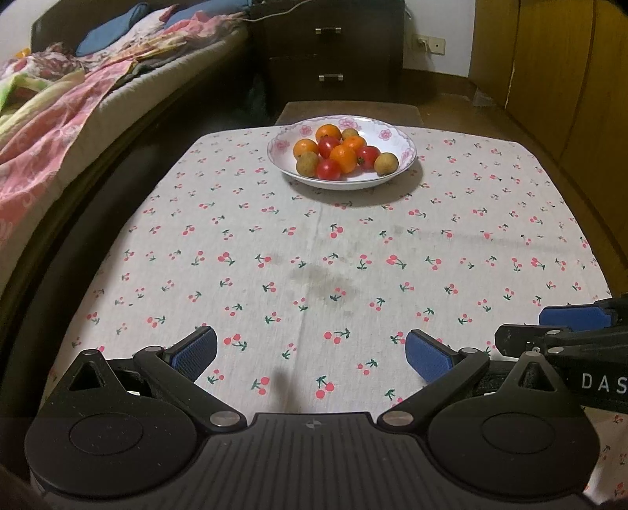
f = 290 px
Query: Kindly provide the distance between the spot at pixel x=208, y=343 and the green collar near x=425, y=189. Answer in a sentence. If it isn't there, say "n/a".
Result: n/a
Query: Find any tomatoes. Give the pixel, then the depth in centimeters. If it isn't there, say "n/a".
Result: x=328, y=170, 31.3 cm
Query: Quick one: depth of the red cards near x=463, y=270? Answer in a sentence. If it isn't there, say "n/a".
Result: n/a
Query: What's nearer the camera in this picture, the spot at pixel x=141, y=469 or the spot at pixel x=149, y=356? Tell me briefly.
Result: Should be the spot at pixel x=141, y=469.
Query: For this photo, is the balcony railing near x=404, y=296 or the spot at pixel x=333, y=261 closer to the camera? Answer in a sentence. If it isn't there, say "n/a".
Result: n/a
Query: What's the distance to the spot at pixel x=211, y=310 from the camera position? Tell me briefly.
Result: 24.0 cm, roughly.
